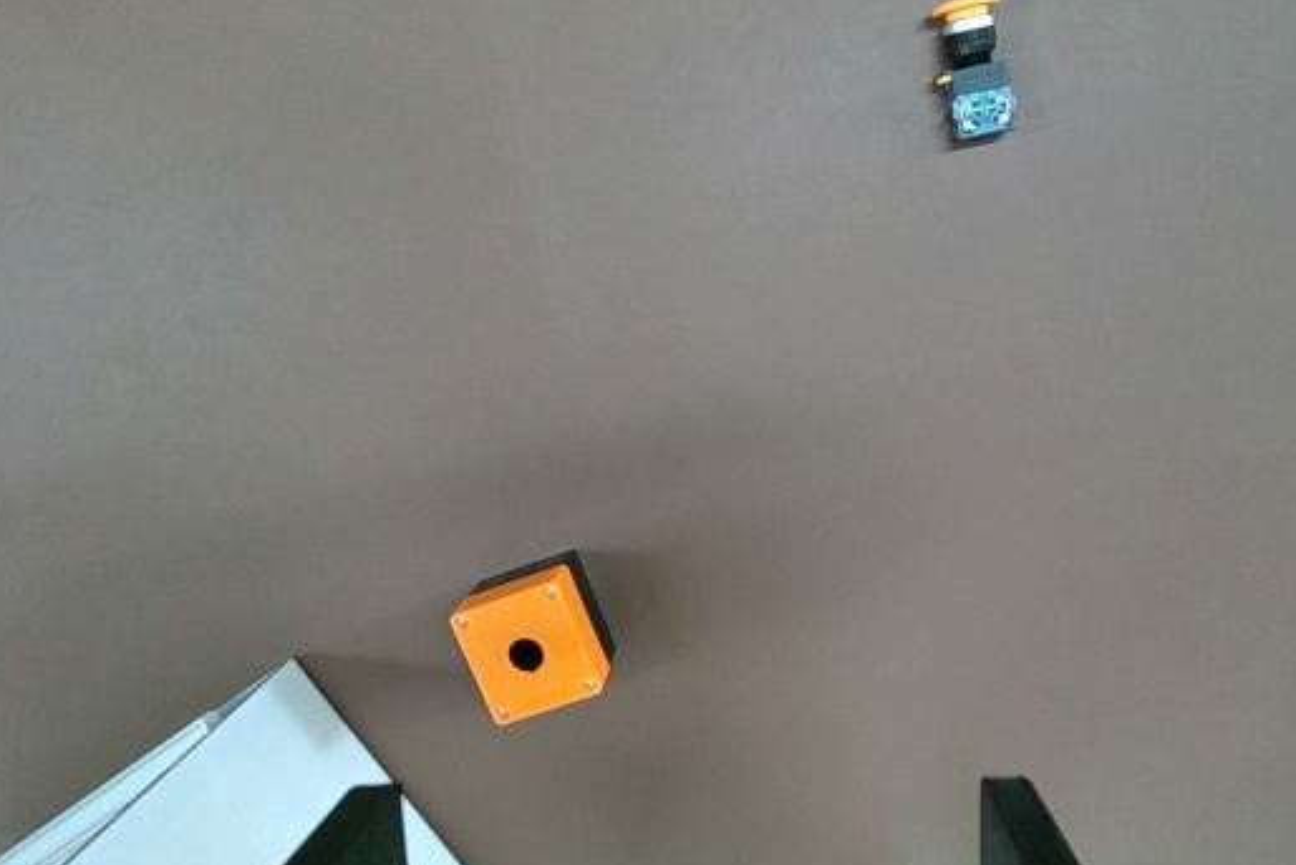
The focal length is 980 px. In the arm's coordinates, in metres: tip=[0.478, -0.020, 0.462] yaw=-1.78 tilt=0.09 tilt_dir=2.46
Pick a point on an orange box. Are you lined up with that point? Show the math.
Orange box: at (530, 629)
Going straight down, the gripper lands at: (762, 396)
Offset right in the picture: about -0.139 m
Offset up in the picture: about -0.132 m
Picture right, in the arm's axes = (cos(yaw), sin(yaw)) = (cos(-1.78), sin(-1.78)) = (-0.208, -0.978)
Picture up, in the arm's axes = (-sin(yaw), cos(yaw)) = (0.978, -0.208)
Move = offset right * picture right + offset up * picture up = -0.139 * (-0.208, -0.978) + (-0.132) * (0.978, -0.208) = (-0.100, 0.163) m
New position = tip + move = (0.478, -0.020) + (-0.100, 0.163) = (0.378, 0.143) m
Length of the move = sqrt((-0.100)^2 + 0.163^2) = 0.191 m
Lined up (within 0.02 m)? 0.191 >= 0.02, so no
